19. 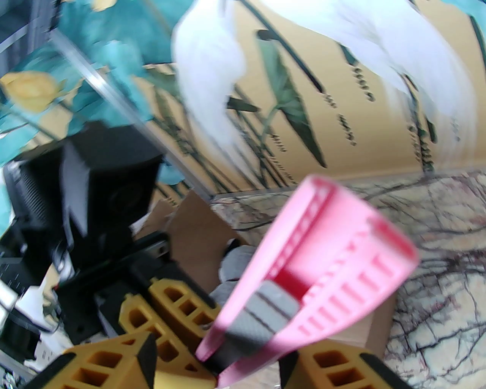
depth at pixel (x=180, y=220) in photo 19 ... 19 inches
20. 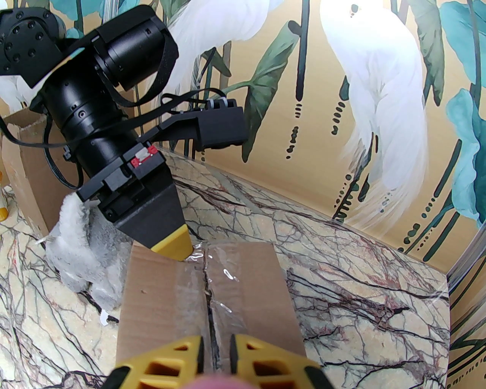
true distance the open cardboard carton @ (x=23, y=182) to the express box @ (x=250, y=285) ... 14 inches
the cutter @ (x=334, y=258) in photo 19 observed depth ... 2 inches
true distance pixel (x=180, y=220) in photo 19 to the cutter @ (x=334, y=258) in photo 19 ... 18 inches
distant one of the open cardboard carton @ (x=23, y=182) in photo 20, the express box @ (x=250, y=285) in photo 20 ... The open cardboard carton
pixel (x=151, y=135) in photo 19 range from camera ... 35 inches
